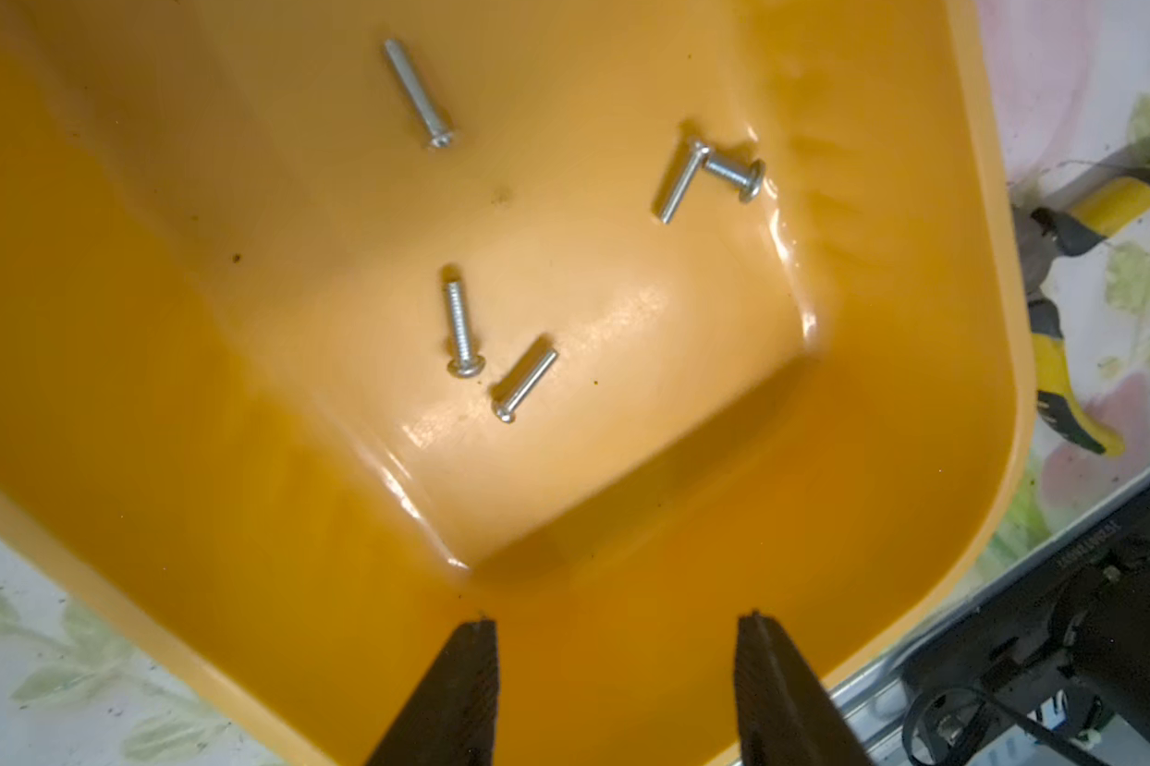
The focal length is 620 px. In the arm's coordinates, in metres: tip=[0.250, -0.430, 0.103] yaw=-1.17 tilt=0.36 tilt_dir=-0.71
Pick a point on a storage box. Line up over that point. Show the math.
Storage box: pixel (30, 54)
Spot straight below the gripper: (520, 408)
Gap right in the image ≈ -0.089 m
Gap up in the image ≈ 0.084 m
Image right, in the arm's axes = (cos(yaw), sin(yaw)) = (cos(-1.17), sin(-1.17)) = (0.390, -0.921)
Image up, in the arm's axes = (-sin(yaw), cos(yaw)) = (0.921, 0.390)
Move = gap right · image right + gap up · image up = -0.089 · (0.390, -0.921) + 0.084 · (0.921, 0.390) = (0.043, 0.115) m
Goal = tip + move = (0.250, -0.430) + (0.043, 0.115) = (0.293, -0.315) m
Length of the move = √(0.043² + 0.115²) = 0.123 m
Already lined up (within 0.02 m)? 0.123 ≥ 0.02, so no
